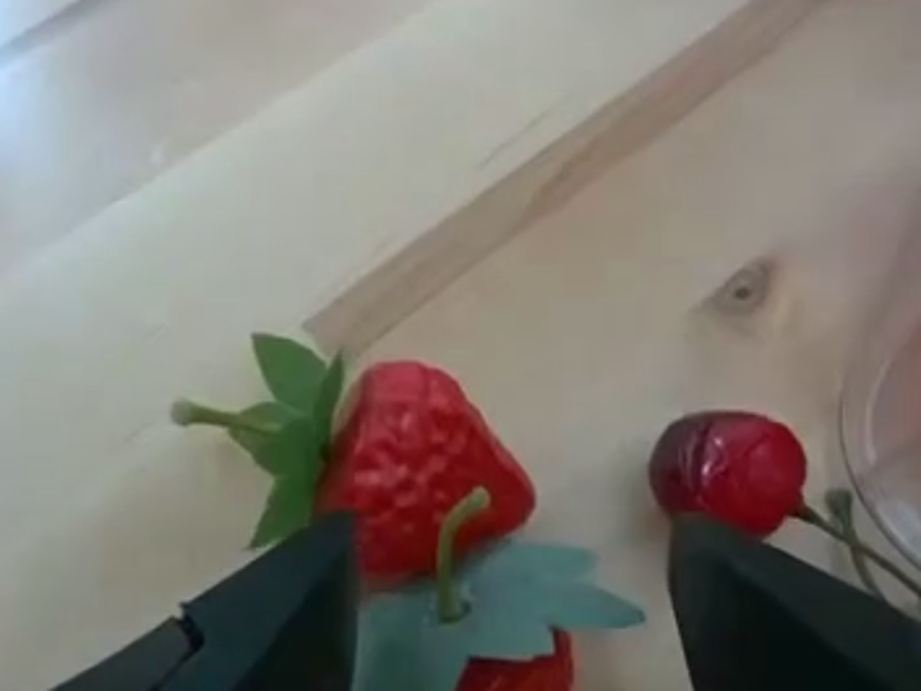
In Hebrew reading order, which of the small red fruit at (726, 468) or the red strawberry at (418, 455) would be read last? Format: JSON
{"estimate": "the red strawberry"}
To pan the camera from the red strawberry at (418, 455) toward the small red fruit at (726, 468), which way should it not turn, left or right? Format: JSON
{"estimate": "left"}
